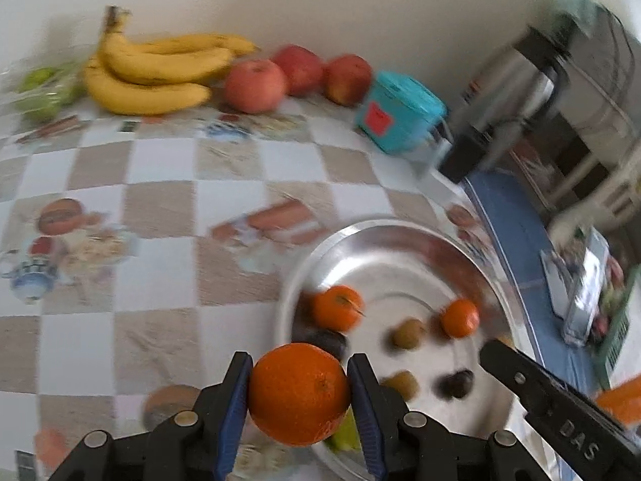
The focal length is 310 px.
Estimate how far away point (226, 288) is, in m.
0.231
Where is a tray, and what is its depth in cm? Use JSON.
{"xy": [407, 270], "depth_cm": 28.1}
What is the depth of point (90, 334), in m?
0.187
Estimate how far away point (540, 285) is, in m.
0.345
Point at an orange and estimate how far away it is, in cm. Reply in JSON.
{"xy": [297, 384], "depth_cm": 9.8}
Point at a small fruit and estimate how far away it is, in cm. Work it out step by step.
Position in the image: (337, 309)
Edges: (311, 302), (362, 312)
Size in pixels = √((362 − 311)² + (312 − 302)²) = 52 px
Real size ≈ 3.7 cm
Distance = focal length × real size ÷ size in pixels = 310 × 3.7 ÷ 52 = 22.1 cm
